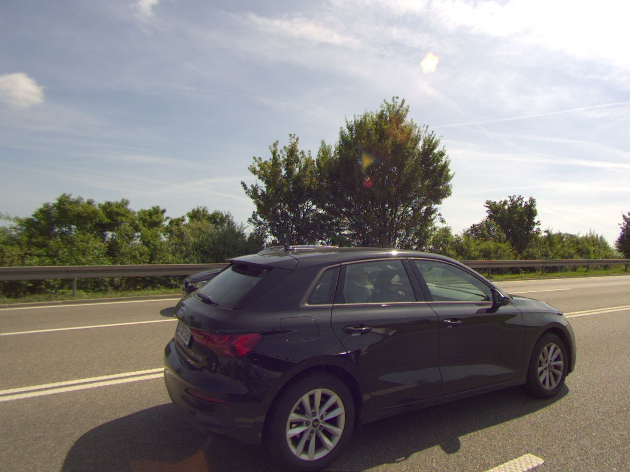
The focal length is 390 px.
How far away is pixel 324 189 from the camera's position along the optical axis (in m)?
16.5

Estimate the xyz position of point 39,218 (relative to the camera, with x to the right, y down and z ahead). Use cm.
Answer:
(-888, -54, 1295)

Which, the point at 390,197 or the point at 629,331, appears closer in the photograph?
the point at 629,331

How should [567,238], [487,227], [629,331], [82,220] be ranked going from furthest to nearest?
[567,238] > [487,227] > [82,220] > [629,331]

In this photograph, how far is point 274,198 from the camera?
15833 millimetres

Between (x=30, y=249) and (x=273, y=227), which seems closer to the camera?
(x=30, y=249)

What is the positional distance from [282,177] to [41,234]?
8.26m

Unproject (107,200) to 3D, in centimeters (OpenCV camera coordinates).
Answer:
(-746, -123, 1433)

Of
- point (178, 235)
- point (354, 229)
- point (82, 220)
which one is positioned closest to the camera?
point (82, 220)

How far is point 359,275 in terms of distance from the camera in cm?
297

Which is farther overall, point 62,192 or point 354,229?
point 354,229

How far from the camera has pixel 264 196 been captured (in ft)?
51.4

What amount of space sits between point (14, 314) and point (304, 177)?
10.1 meters

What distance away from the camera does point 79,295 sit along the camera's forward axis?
10067mm

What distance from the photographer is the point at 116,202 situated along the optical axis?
14458 millimetres

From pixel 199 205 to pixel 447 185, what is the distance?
1240 centimetres

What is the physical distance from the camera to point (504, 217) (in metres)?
23.6

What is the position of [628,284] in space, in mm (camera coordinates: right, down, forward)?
(11915, 1771, 14207)

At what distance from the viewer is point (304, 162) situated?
15961 mm

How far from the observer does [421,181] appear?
18480 mm

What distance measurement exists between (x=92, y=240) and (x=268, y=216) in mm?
6161

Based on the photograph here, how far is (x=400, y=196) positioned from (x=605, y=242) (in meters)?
19.3

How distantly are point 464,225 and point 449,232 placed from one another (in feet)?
7.53
